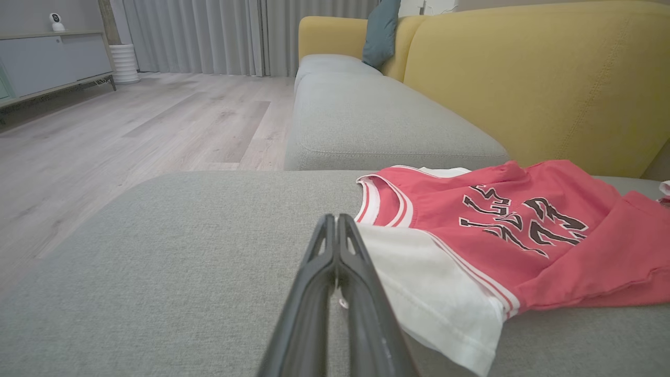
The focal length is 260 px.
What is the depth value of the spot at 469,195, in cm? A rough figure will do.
30 centimeters
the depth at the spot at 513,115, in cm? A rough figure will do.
67 centimeters
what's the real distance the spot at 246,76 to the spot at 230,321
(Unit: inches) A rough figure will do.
141 inches
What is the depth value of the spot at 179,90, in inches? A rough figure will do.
94 inches
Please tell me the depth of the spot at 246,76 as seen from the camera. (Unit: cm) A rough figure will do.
319 centimeters
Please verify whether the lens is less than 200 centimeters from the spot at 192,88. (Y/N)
N
